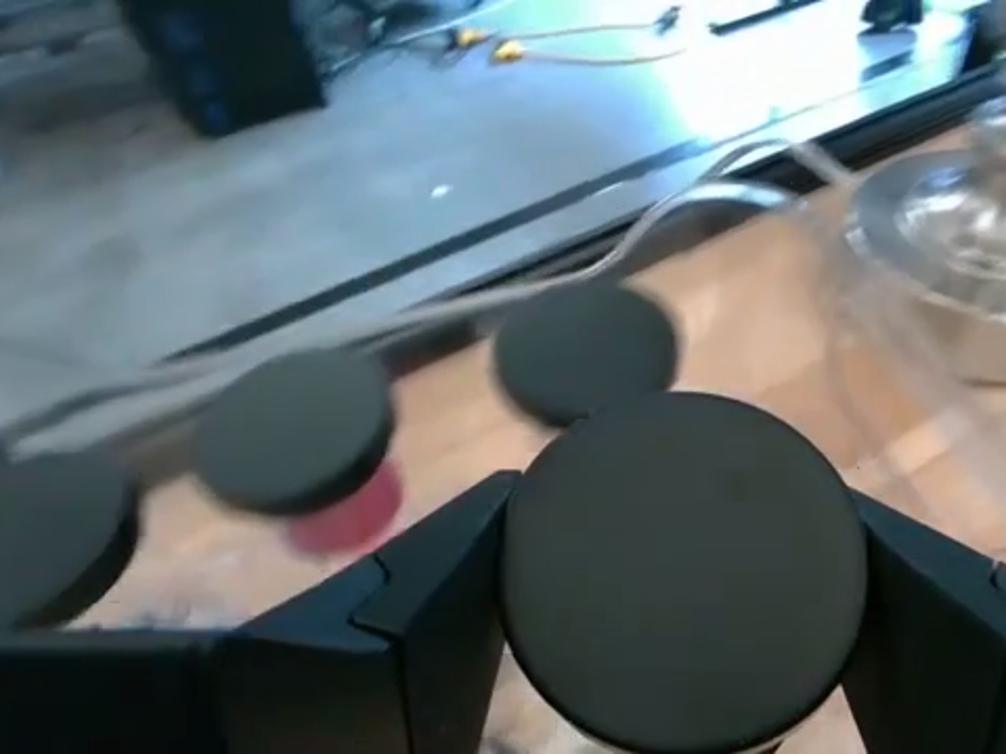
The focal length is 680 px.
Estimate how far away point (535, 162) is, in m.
2.078
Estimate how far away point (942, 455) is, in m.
0.255
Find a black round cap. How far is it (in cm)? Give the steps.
Location: (684, 526)
Edges: (499, 572), (866, 572)
Apparent span = 866 - 499 = 367 px
True span ≈ 4.4 cm
Depth = focal length · true span / apparent span = 680 · 4.4 / 367 = 8.2 cm
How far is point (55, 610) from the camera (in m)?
0.130
